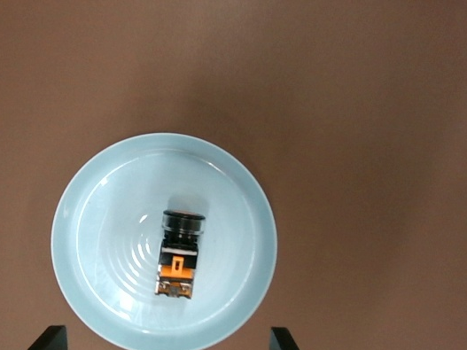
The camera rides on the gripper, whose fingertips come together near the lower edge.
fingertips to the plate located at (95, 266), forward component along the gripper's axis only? 132 millimetres.
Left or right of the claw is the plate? Left.
